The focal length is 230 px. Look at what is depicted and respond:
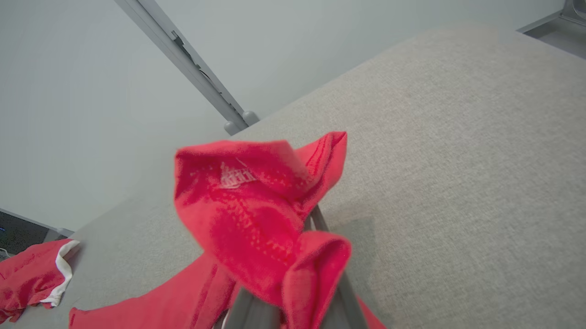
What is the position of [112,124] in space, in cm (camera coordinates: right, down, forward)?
(-53.9, -17.1, 65.3)

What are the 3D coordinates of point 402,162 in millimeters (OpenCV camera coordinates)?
(104, -19, 216)

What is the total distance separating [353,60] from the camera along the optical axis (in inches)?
24.18

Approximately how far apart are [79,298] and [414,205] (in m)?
0.488

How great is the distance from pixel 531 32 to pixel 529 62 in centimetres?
64.9

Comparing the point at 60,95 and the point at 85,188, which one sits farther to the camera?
the point at 85,188

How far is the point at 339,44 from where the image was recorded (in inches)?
22.88

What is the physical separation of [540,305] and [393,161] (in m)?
0.144

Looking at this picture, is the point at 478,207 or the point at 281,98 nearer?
the point at 478,207

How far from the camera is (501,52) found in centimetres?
23.8

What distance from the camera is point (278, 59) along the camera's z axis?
23.23 inches

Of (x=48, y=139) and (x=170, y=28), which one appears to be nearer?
(x=170, y=28)

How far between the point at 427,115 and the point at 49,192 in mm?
1185

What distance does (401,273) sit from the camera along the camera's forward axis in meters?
0.168

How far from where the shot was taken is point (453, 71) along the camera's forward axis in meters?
0.252

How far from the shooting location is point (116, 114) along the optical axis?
0.633 metres

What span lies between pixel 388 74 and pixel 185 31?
1.598 ft

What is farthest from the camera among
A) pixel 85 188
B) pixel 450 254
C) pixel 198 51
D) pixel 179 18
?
pixel 85 188

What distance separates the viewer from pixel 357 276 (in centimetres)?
17.9

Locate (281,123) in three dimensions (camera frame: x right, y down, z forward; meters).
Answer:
(-0.020, -0.092, 0.350)

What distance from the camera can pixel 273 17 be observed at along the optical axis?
1.703ft

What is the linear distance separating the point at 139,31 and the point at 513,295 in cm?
74.8

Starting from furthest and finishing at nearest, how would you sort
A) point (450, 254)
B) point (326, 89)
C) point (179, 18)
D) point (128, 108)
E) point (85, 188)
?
1. point (85, 188)
2. point (128, 108)
3. point (179, 18)
4. point (326, 89)
5. point (450, 254)
